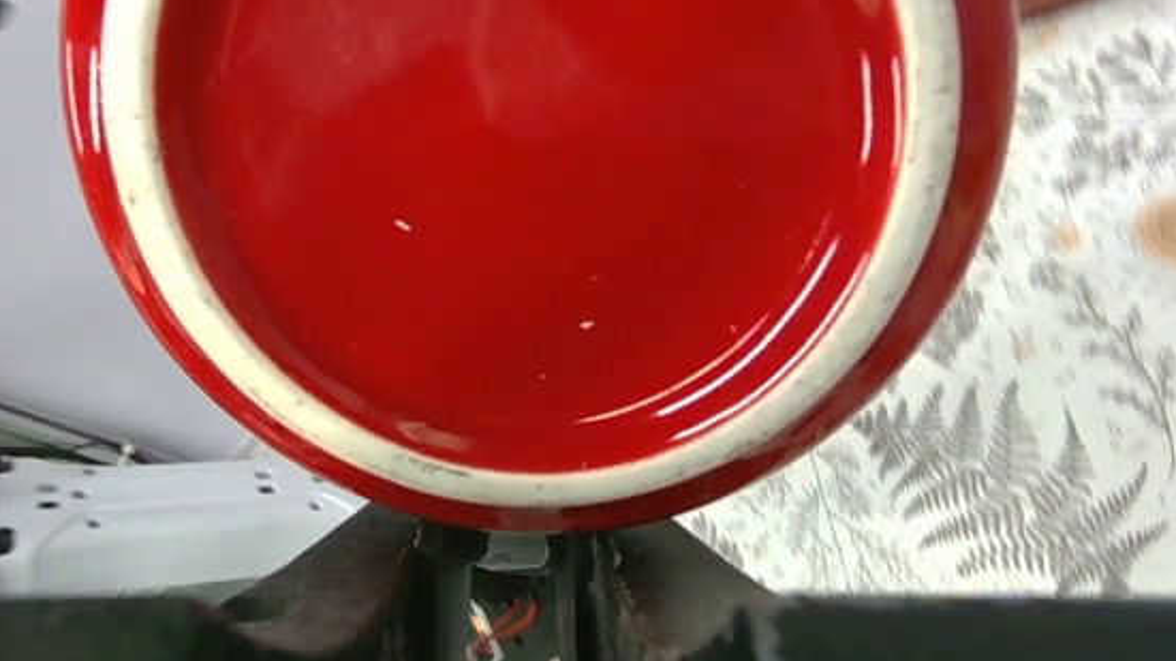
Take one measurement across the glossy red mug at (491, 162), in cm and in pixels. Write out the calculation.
Physical size: about 8.4 cm
Endpoints: (78, 162), (999, 162)
Size in the image = 999 - 78 = 921 px
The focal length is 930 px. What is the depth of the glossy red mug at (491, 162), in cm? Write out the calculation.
Depth = focal length * physical size / size in the image = 930 * 8.4 / 921 = 8.5 cm
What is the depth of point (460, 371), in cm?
9.1
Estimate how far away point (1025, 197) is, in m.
0.52
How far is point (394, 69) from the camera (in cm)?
8.6
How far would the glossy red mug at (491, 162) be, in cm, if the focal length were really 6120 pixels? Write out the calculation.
Depth = focal length * physical size / size in the image = 6120 * 8.4 / 921 = 55.8 cm
